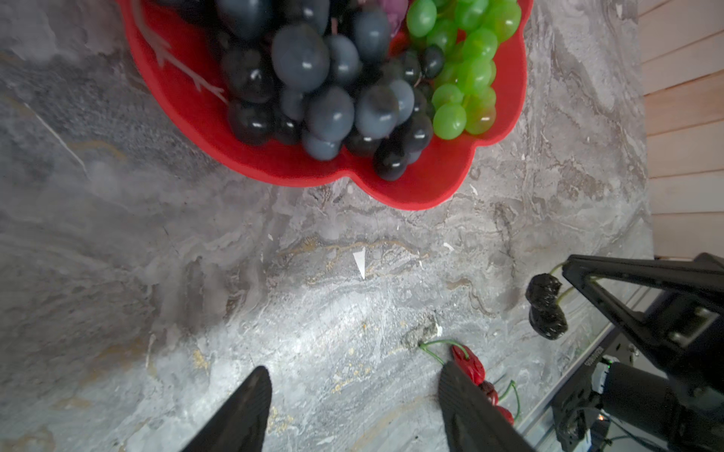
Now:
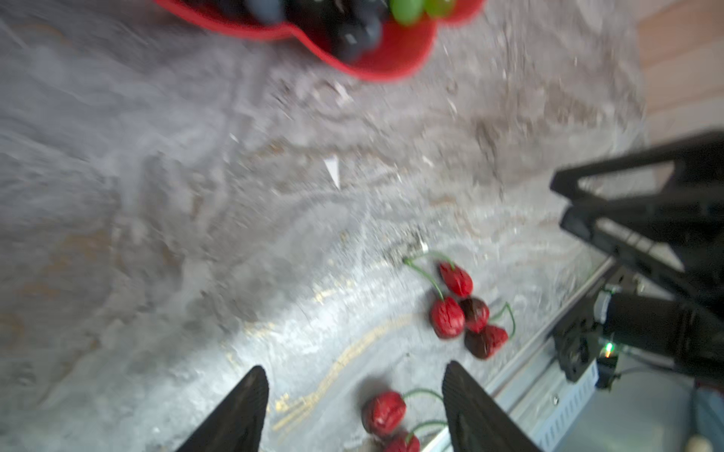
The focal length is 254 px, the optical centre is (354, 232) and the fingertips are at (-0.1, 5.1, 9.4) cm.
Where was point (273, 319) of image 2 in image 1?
[293, 412]
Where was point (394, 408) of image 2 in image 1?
out of view
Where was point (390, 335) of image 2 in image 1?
[401, 419]
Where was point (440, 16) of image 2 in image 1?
[478, 134]
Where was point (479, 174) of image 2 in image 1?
[494, 254]
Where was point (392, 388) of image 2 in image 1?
out of view
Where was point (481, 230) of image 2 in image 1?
[492, 309]
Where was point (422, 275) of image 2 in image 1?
[435, 357]
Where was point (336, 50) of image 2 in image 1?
[379, 171]
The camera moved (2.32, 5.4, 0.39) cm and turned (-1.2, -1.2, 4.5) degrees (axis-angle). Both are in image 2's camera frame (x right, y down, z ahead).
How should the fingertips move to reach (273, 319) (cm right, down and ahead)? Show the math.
Same point in image 1: (293, 412)
Lens distortion: small
Corrected for the turn = (293, 412) rotated by (1.2, 1.2, -4.5) degrees = (313, 407)
Disparity in y = 407 - 319 = 88 px
Pixels from centre = 407 - 232 = 175 px
Depth = (focal length · move down - pixels from centre · move ahead) / disparity = (254 · 5.4 - 175 · 0.39) / 88 = (1371.6 - 68.25) / 88 = 1303.35 / 88 = 14.8 cm
Right of the camera ≈ -4.7 cm
Down from the camera ≈ 4.7 cm
Offset = (right, down, depth) - fingertips = (-4.7, 4.7, 14.8) - (-0.1, 5.1, 9.4) = (-4.6, -0.4, 5.4) cm
If I closed now, would that point be between the fingertips? no
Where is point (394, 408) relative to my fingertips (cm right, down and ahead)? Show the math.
Same point in image 1: out of view, so can't triangulate
Depth ≈ 17.0 cm
Right of the camera ≈ 2.7 cm
Down from the camera ≈ 11.0 cm
Offset = (right, down, depth) - fingertips = (2.7, 11.0, 17.0) - (-0.1, 5.1, 9.4) = (2.8, 5.9, 7.6) cm
If I closed now, would that point be between the fingertips? no
